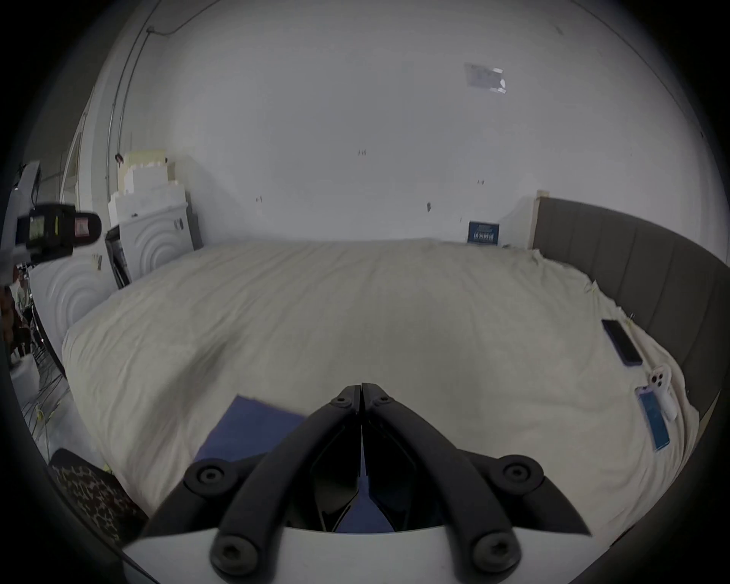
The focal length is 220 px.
1. How far into the scene is the spot at (321, 261), counting from the camera? Report lengths in inches.
Approximately 30.1 in.
2. Does the camera see the spot at (347, 201) from a shorter distance than the spot at (475, 248)? Reply YES or NO.
NO.
3. How far apart are the spot at (475, 248) and the spot at (422, 152) in real space, point to point? Report lengths in inches.
Approximately 21.1 in.
4. Are the camera and the spot at (422, 152) separated by more than 76 in? Reply YES or NO.
NO.
